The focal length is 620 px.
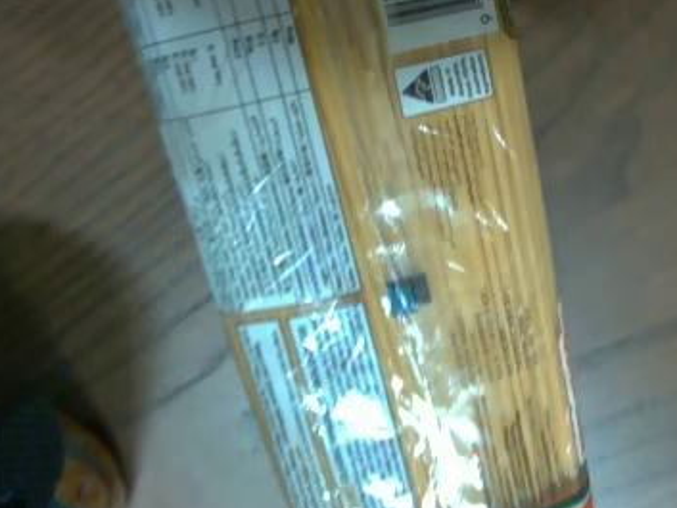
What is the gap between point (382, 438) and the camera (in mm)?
161

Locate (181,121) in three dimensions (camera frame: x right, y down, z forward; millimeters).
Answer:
(-34, -29, 141)

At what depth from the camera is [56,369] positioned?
0.642 feet

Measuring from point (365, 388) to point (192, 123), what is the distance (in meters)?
0.07

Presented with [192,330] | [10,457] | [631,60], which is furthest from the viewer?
[192,330]

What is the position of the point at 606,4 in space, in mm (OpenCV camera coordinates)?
(71, -66, 153)

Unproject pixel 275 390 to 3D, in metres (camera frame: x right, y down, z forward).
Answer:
(-0.015, 0.034, 0.160)

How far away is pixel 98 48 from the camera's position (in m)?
0.17

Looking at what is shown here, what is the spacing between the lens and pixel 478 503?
6.62 inches

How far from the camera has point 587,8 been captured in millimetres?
154

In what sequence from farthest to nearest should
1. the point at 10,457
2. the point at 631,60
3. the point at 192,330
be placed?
the point at 192,330, the point at 631,60, the point at 10,457

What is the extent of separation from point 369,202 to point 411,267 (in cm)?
1.9

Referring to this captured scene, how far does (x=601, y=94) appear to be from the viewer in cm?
16.1

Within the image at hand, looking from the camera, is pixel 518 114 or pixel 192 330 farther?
pixel 192 330

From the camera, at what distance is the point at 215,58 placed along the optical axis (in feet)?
0.44

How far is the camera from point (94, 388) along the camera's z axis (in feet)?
0.65

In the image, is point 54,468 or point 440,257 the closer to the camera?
point 54,468

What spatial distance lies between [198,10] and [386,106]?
44mm

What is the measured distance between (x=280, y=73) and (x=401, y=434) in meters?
0.09

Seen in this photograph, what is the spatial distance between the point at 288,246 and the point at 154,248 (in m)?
0.05

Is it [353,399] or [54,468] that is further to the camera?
[353,399]

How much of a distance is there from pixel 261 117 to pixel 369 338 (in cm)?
5.8

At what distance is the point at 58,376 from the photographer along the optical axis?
0.20 metres
